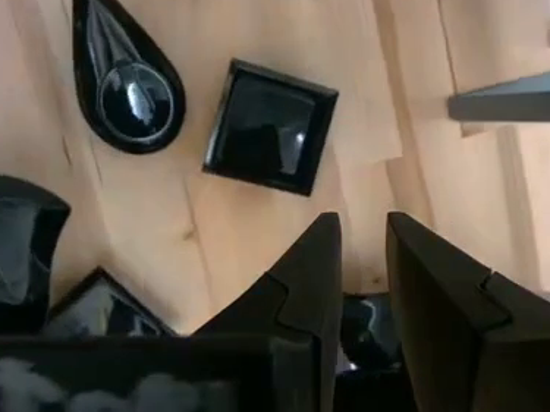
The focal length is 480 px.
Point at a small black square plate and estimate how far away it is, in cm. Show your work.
Location: (277, 107)
Edge pixels: (256, 182), (285, 74)
Span in pixels = sqrt((285 - 256)^2 + (182 - 74)^2) = 112 px
True span: about 6.2 cm
Distance = focal length * true span / span in pixels = 480 * 6.2 / 112 = 26.6 cm
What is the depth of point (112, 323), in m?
0.252
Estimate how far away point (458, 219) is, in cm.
31.7
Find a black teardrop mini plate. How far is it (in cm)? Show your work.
Location: (131, 91)
Edge pixels: (77, 89), (143, 31)
Span in pixels = sqrt((143 - 77)^2 + (89 - 31)^2) = 88 px
True span: about 4.3 cm
Distance = focal length * true span / span in pixels = 480 * 4.3 / 88 = 23.5 cm
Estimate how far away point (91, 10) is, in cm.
22.3
